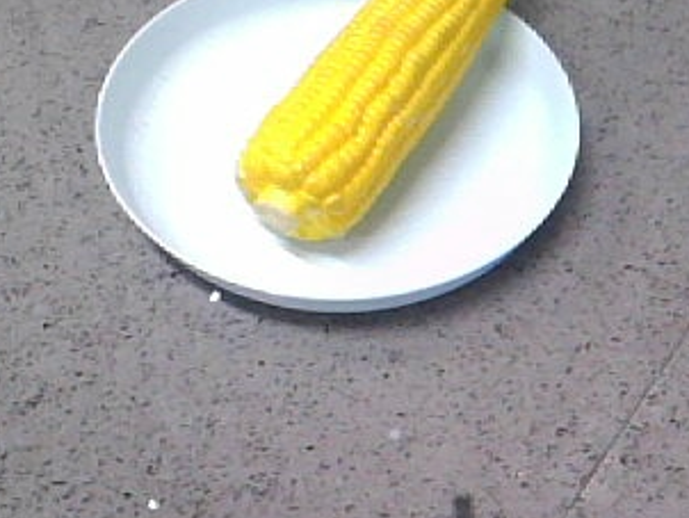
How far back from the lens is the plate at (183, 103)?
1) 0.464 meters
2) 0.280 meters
1)
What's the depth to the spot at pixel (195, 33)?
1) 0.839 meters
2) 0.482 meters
2)
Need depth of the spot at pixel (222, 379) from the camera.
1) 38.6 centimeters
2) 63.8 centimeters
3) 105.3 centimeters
1)
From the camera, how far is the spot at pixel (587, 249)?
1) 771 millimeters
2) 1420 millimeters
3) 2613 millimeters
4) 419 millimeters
4)
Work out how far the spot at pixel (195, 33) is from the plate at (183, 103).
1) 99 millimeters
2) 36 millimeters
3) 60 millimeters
2)
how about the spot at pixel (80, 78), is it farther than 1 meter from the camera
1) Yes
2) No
2)
